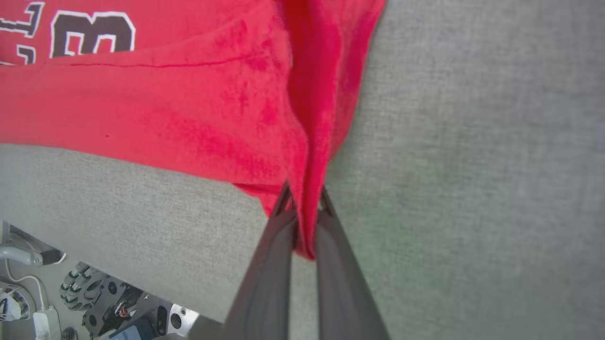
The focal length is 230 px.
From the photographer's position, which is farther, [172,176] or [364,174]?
[172,176]

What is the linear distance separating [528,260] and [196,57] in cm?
17.8

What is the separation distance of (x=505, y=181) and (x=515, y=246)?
0.029 m

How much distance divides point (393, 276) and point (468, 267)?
1.26 inches

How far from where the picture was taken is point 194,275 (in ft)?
0.473

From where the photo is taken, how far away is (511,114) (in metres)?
0.089

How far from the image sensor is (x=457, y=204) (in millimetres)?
97

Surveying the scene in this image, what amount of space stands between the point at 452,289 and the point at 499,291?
19 mm

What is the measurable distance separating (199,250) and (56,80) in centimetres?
15.4

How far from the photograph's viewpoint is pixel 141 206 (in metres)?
0.148

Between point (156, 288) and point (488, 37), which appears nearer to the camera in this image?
point (488, 37)

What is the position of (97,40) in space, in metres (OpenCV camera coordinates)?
(-0.128, -0.079, 0.138)

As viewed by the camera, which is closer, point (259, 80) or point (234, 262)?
point (259, 80)

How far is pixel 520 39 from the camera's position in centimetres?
8.6

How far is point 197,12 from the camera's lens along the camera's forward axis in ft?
0.380

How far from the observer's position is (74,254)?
0.182 metres

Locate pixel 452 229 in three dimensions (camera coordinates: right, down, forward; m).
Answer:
(0.066, 0.028, 0.099)

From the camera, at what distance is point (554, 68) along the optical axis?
8.4 cm

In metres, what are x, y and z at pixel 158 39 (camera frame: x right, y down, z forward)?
(-0.078, -0.069, 0.123)

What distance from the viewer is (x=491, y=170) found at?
9.3 centimetres

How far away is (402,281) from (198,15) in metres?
0.165
